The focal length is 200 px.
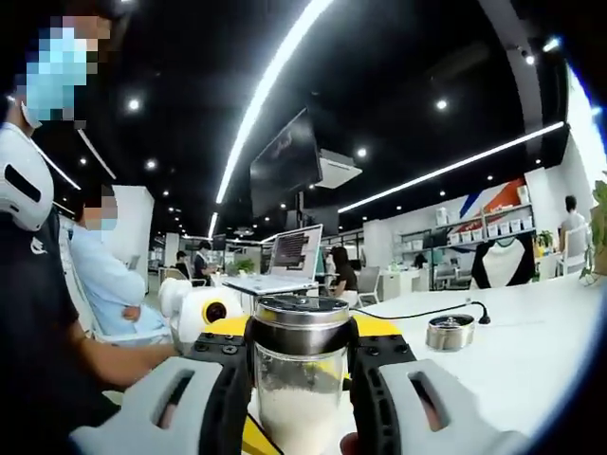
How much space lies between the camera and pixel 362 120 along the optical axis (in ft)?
8.778

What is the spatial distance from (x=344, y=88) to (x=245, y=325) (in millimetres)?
2800

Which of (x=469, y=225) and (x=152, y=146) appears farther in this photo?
(x=469, y=225)

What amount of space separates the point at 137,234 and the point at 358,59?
5.230 metres

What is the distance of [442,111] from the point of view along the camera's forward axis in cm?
206.7

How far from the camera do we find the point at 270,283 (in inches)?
30.80

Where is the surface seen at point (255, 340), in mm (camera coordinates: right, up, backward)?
(-24, -60, -91)

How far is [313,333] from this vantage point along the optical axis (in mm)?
82

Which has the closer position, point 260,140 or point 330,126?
point 330,126

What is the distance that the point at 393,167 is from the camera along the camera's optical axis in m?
3.853

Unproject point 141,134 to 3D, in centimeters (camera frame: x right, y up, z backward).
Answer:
(-285.7, 167.1, -244.0)

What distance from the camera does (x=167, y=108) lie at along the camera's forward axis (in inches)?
82.42

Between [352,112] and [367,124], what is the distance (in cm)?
37.5

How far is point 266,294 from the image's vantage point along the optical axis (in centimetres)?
62.8

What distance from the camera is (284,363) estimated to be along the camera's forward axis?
0.267 ft

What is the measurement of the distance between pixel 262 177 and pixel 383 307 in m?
0.896

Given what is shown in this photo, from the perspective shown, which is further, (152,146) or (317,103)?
(152,146)

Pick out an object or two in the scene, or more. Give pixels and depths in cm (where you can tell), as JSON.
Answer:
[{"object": "open laptop", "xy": [289, 256], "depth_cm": 91.8}, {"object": "low metal-lidded jar", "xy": [450, 333], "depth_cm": 12.4}, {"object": "light blue shirt", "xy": [109, 284]}, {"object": "long white desk", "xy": [560, 328]}]
